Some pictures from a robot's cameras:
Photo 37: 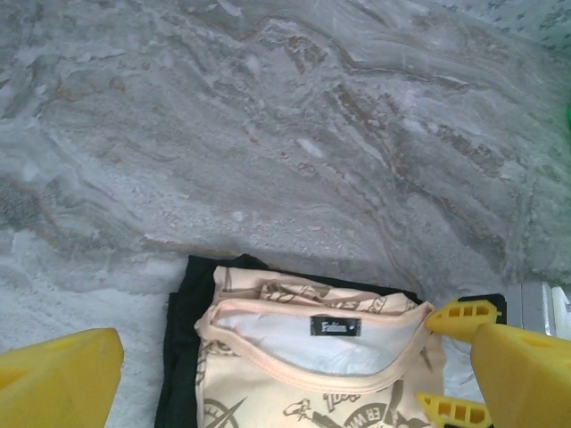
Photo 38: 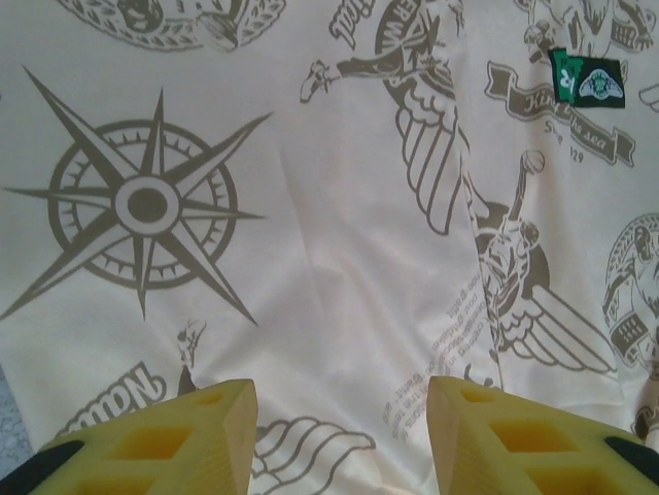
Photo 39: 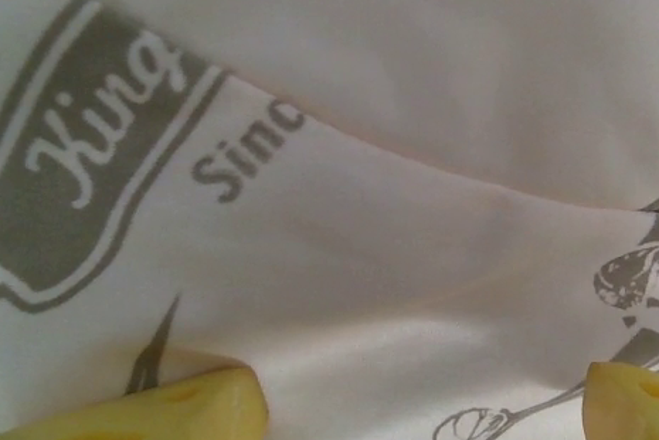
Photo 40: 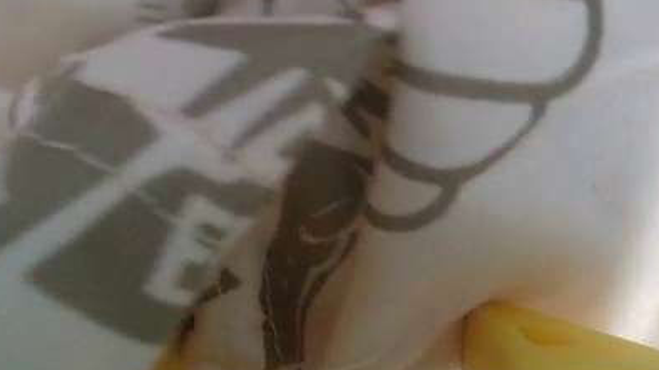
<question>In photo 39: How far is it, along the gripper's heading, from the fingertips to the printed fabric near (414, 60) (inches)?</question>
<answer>About 0.7 in.</answer>
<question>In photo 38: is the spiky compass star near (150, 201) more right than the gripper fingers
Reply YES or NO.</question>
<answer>NO</answer>
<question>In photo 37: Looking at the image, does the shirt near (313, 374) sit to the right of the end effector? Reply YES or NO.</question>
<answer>YES</answer>
